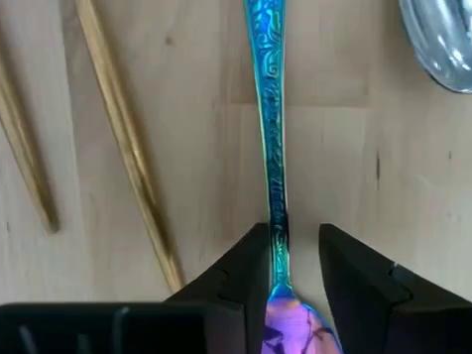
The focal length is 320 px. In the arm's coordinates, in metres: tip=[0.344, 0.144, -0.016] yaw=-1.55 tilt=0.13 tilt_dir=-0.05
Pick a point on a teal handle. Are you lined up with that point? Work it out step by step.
Teal handle: pixel (261, 36)
Where the gripper would land: (302, 235)
Offset right in the image ≈ -0.014 m
Offset up in the image ≈ 0.061 m
Image right, in the arm's axes = (cos(yaw), sin(yaw)) = (cos(-1.55), sin(-1.55)) = (0.021, -1.000)
Image up, in the arm's axes = (-sin(yaw), cos(yaw)) = (1.000, 0.021)
Move = offset right · image right + offset up · image up = -0.014 · (0.021, -1.000) + 0.061 · (1.000, 0.021) = (0.061, 0.015) m
Target = tip + move = (0.344, 0.144) + (0.061, 0.015) = (0.405, 0.159) m
Distance to move = √(0.061² + 0.015²) = 0.063 m
Lined up (within 0.02 m)? 0.063 ≥ 0.02, so no
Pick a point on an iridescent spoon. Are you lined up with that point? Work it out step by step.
Iridescent spoon: pixel (297, 332)
Where the gripper would land: (302, 235)
Offset right in the image ≈ -0.003 m
Offset up in the image ≈ -0.029 m
Image right, in the arm's axes = (cos(yaw), sin(yaw)) = (cos(-1.55), sin(-1.55)) = (0.021, -1.000)
Image up, in the arm's axes = (-sin(yaw), cos(yaw)) = (1.000, 0.021)
Move = offset right · image right + offset up · image up = -0.003 · (0.021, -1.000) + (-0.029) · (1.000, 0.021) = (-0.029, 0.002) m
Target = tip + move = (0.344, 0.144) + (-0.029, 0.002) = (0.315, 0.146) m
Distance to move = √((-0.029)² + 0.002²) = 0.029 m
Lined up (within 0.02 m)? 0.029 ≥ 0.02, so no
